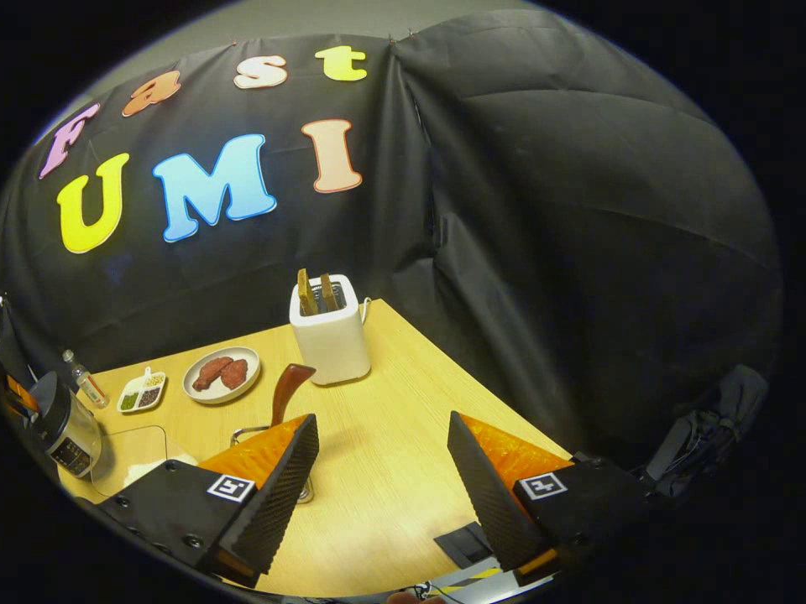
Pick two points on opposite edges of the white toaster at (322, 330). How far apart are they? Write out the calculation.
Real span ≈ 11.6 cm
Edge pixels: (295, 337), (362, 322)
Apparent span = √((362 - 295)² + (337 - 322)²) = 69 px
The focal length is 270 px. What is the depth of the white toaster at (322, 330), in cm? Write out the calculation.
Depth = focal length × real span / apparent span = 270 × 11.6 / 69 = 45.4 cm
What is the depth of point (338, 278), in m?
0.566
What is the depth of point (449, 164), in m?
0.789
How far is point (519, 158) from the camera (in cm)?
55.7
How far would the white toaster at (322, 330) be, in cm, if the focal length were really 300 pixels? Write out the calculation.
Depth = focal length × real span / apparent span = 300 × 11.6 / 69 = 50.4 cm
